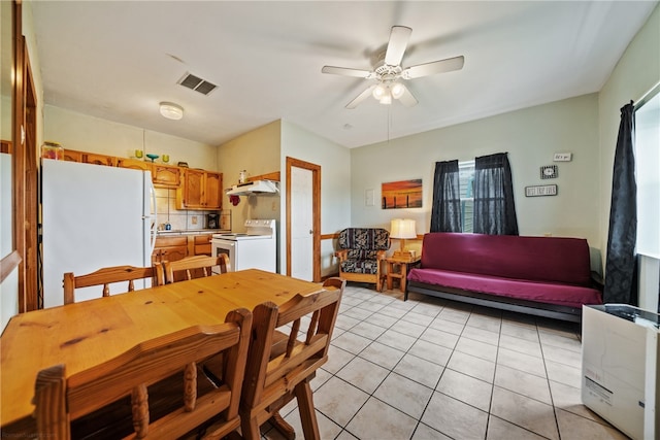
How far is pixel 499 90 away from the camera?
2.70 metres

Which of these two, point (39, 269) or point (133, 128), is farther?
point (133, 128)

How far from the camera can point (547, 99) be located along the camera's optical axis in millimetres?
2943

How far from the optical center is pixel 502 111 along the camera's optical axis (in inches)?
129

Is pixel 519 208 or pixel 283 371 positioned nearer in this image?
pixel 283 371

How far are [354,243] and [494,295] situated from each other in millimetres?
2280

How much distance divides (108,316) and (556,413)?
242cm

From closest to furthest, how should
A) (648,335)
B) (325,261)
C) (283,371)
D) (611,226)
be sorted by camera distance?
(283,371) < (648,335) < (611,226) < (325,261)

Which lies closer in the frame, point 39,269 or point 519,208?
point 39,269

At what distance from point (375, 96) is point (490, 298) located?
8.55ft

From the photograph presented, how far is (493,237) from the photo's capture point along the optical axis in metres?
3.21

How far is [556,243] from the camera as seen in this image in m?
2.81

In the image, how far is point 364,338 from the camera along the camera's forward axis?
2277 mm

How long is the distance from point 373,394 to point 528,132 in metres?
3.70

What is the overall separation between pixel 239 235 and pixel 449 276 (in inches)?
113

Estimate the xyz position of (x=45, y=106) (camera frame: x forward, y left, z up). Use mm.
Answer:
(3002, 3636, 1452)

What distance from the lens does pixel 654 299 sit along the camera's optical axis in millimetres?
1757

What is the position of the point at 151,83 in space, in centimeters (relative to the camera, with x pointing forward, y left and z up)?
(258, 197, 150)

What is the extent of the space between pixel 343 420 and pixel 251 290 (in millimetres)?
936

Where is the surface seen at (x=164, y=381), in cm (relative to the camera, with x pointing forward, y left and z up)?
(89, 63, -62)

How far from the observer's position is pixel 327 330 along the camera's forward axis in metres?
1.02

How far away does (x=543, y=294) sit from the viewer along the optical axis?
2.42 meters

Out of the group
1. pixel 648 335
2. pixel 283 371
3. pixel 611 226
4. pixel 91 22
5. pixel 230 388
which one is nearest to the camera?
pixel 230 388
